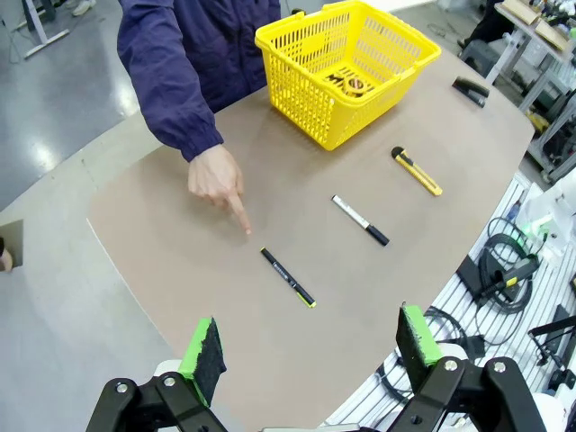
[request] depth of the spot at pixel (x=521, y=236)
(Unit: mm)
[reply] roughly 809 millimeters
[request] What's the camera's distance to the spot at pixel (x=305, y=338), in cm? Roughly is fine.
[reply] roughly 51 centimeters
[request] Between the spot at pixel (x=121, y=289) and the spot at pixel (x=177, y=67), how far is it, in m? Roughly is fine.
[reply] roughly 1.17 meters
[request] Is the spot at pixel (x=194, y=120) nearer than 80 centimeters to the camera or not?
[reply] yes
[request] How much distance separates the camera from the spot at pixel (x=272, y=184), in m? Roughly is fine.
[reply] roughly 0.63 meters
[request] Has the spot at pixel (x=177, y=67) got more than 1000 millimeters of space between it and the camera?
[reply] no
